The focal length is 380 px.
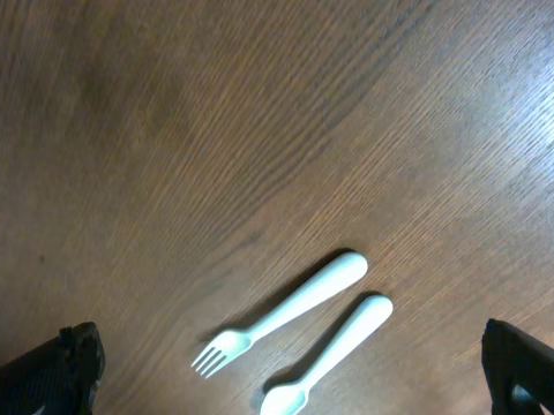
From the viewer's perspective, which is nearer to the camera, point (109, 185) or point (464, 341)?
point (109, 185)

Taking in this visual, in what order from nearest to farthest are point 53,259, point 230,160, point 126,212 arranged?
1. point 230,160
2. point 126,212
3. point 53,259

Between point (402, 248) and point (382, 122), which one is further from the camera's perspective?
point (402, 248)

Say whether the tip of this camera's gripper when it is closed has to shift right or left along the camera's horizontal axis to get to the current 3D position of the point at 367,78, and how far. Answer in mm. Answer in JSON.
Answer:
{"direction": "right", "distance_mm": 47}

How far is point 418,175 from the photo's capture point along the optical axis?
219mm

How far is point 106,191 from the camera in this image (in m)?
0.241

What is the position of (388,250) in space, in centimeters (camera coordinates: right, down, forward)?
(7.3, 2.8, 24.4)

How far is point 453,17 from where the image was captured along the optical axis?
0.181 m

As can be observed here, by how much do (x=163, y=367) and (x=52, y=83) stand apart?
0.229m

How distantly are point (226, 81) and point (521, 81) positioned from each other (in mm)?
155

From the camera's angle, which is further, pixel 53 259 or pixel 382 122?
pixel 53 259

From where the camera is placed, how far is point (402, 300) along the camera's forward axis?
0.262m

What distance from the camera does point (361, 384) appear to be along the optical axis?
11.98 inches

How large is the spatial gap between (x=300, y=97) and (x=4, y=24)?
0.534 feet

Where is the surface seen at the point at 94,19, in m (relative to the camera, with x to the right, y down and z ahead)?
(-0.095, -0.098, 0.194)

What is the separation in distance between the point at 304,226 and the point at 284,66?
9.8 cm

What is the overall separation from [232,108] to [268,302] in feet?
0.460

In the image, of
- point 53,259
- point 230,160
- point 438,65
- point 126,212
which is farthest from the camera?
point 53,259

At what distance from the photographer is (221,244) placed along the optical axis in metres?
0.252

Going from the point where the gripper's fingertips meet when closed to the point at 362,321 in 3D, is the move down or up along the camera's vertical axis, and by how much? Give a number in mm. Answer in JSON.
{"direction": "down", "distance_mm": 46}

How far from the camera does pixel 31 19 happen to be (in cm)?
19.7

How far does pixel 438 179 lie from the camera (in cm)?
21.9

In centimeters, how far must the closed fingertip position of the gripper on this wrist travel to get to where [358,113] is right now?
14.7

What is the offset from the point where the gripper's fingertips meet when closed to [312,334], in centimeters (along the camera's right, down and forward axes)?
(2.6, 6.2, 18.9)

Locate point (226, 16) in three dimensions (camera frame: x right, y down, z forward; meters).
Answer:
(-0.025, -0.097, 0.189)

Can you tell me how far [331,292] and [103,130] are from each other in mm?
176

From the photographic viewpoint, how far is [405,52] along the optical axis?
190mm
